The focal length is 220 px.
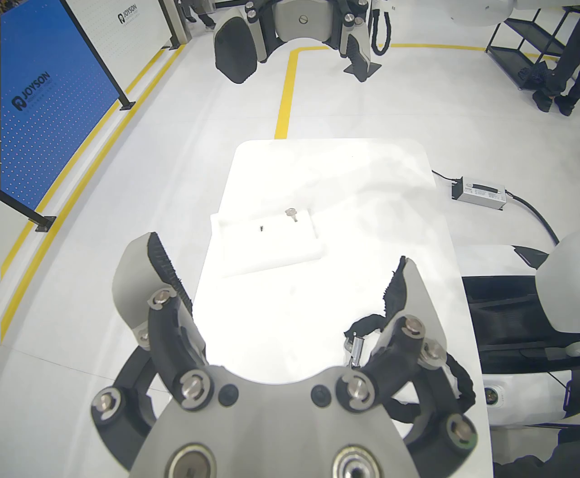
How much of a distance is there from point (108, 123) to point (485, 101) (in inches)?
140.91

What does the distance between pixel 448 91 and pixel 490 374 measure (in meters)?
2.25

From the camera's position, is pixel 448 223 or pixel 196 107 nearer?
pixel 448 223

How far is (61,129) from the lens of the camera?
1.64m

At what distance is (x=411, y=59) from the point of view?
2092mm

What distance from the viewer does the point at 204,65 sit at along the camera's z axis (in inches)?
99.79

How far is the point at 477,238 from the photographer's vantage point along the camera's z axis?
1.14 meters

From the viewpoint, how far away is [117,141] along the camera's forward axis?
1996mm

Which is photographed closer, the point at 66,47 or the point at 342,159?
the point at 342,159

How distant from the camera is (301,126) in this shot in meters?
1.77

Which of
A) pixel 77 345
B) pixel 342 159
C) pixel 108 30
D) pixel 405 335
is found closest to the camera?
pixel 405 335

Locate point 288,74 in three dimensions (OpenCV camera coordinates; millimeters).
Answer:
(115, -1746, 2185)

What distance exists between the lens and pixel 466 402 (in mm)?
340

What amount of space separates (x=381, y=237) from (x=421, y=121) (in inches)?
66.85

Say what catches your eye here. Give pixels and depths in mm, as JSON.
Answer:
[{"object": "key", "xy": [291, 213], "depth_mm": 570}, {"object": "power adapter", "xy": [480, 194], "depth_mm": 1191}]

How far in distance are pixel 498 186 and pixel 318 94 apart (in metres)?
1.58

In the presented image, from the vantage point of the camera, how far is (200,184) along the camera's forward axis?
1576mm

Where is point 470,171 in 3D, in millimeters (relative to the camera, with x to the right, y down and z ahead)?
(1277, -474, 1368)
